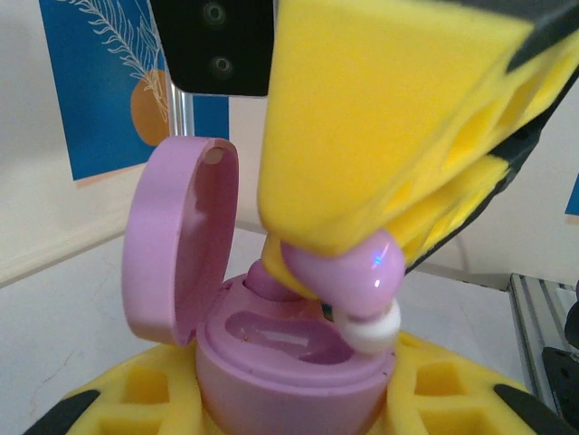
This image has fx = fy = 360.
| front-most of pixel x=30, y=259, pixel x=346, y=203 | pixel x=346, y=203 |
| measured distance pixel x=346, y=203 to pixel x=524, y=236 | 698 mm |
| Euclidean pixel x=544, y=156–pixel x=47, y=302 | 791 mm |
